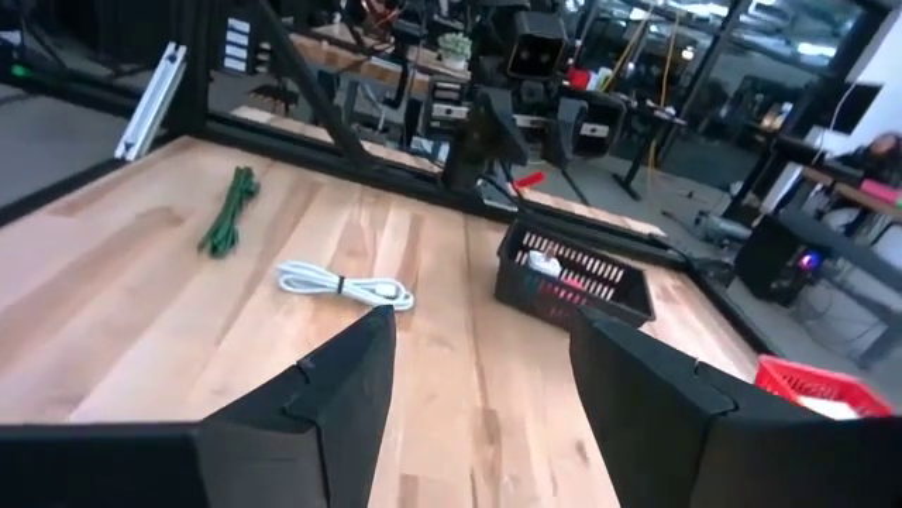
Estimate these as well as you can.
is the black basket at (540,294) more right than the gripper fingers Yes.
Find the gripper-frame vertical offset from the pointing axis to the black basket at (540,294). 13.6 centimeters down.
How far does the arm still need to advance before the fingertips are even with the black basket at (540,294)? 30.0 centimeters.
